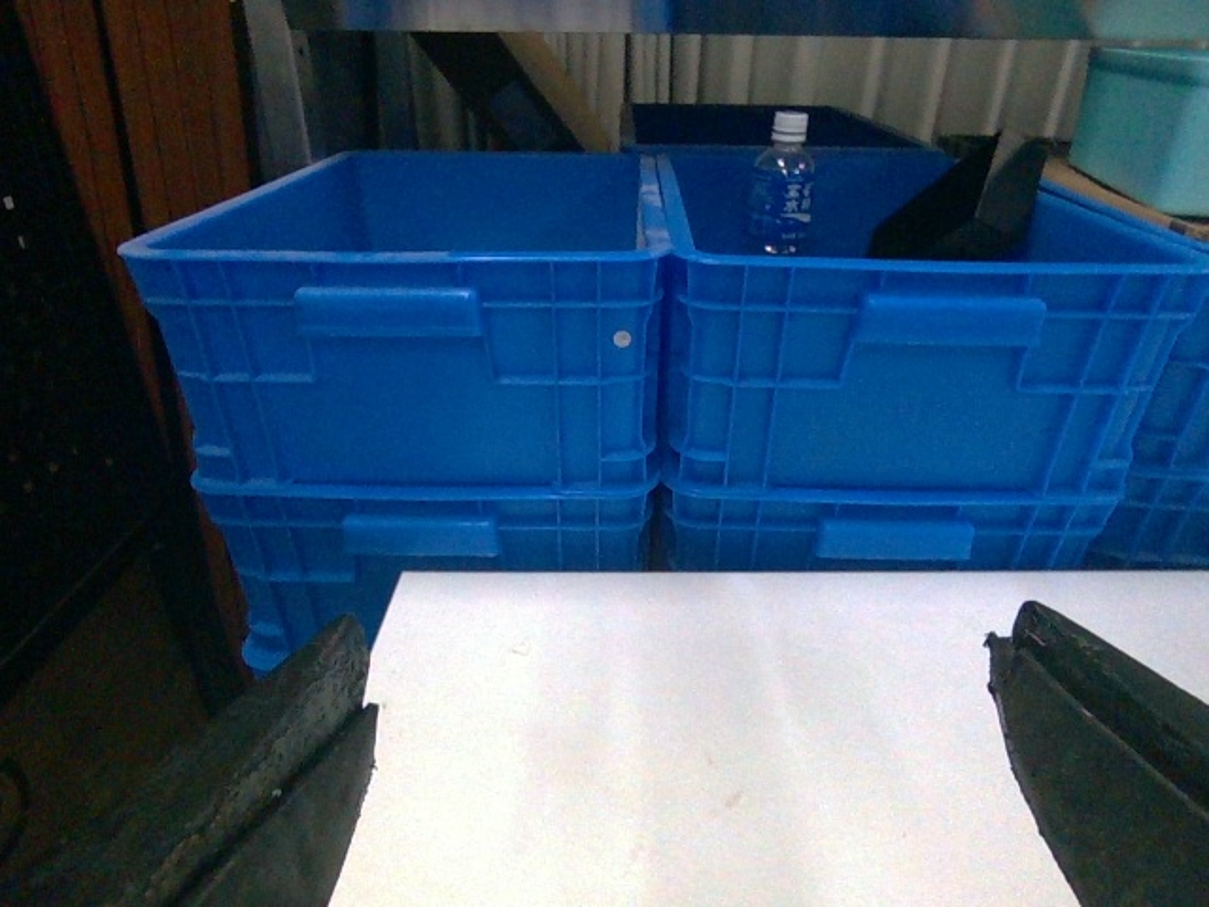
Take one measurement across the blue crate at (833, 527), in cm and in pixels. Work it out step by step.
True span ≈ 30.2 cm
Edges: (662, 527), (1104, 527)
Span in pixels = 1104 - 662 = 442 px
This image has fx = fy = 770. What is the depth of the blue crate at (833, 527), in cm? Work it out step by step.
Depth = focal length * true span / span in pixels = 770 * 30.2 / 442 = 52.6 cm
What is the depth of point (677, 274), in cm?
43.9
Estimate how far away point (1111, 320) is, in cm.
44.0
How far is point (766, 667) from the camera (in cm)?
43.8
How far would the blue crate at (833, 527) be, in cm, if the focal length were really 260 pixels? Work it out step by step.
Depth = focal length * true span / span in pixels = 260 * 30.2 / 442 = 17.8 cm
